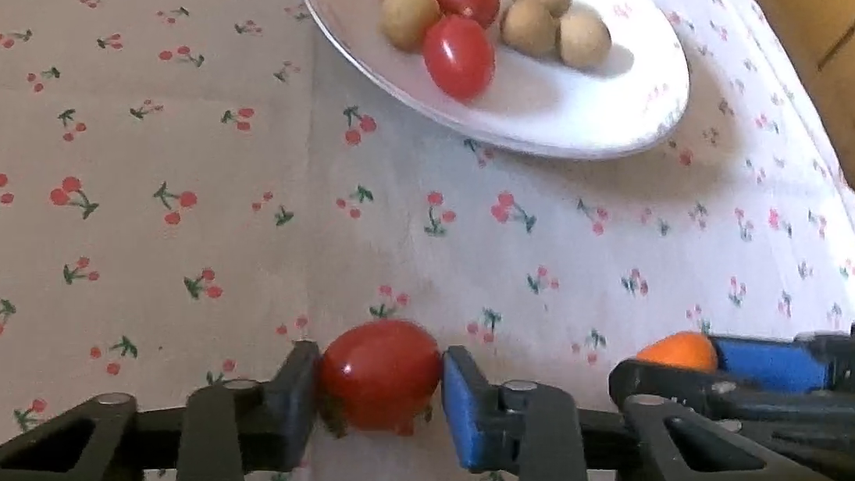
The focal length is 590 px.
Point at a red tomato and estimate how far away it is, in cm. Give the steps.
Position in the image: (380, 368)
Edge pixels: (341, 404), (429, 335)
Size in the image = √((429 − 341)² + (404 − 335)²) = 112 px
Actual size ≈ 3.0 cm
Depth = focal length × actual size ÷ size in the image = 590 × 3.0 ÷ 112 = 15.8 cm
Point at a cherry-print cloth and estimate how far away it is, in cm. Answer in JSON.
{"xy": [81, 154], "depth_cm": 19.2}
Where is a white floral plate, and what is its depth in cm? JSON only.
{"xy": [541, 108], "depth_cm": 25.0}
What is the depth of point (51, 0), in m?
0.228
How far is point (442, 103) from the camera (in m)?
0.233
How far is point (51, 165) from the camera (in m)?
0.186
